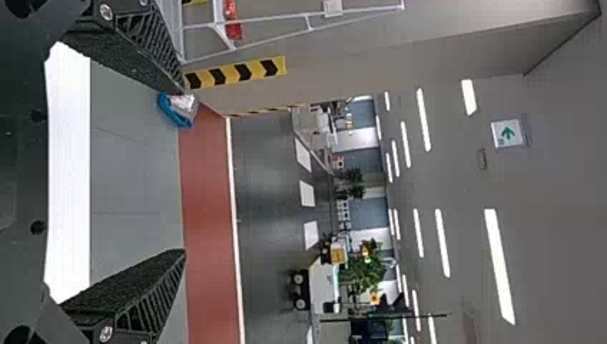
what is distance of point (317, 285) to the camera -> 16.1 ft.
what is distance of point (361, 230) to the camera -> 44.0 ft.
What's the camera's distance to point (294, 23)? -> 7.0 ft.
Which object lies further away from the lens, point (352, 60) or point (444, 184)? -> Point (444, 184).
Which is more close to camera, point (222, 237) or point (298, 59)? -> Point (298, 59).
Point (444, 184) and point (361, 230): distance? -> 27.3 ft.
